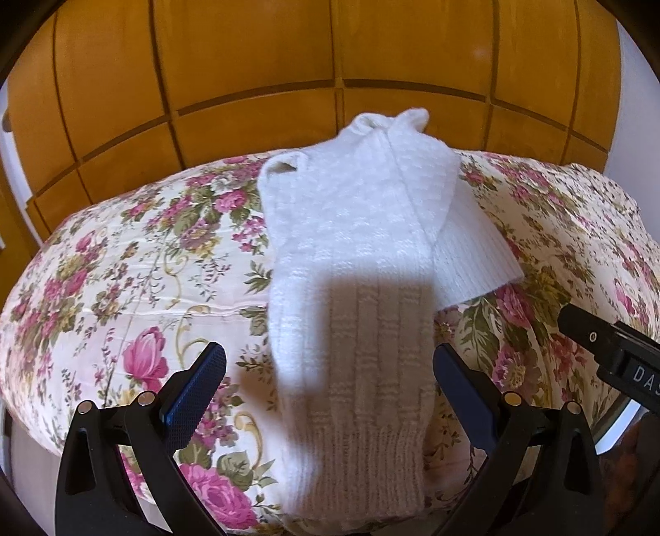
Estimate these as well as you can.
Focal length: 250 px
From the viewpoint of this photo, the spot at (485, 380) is 7cm away.
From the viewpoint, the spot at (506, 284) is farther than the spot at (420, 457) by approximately 10cm.
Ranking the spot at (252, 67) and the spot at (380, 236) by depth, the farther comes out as the spot at (252, 67).
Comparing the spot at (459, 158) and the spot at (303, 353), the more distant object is the spot at (459, 158).
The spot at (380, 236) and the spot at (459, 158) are 29cm apart.
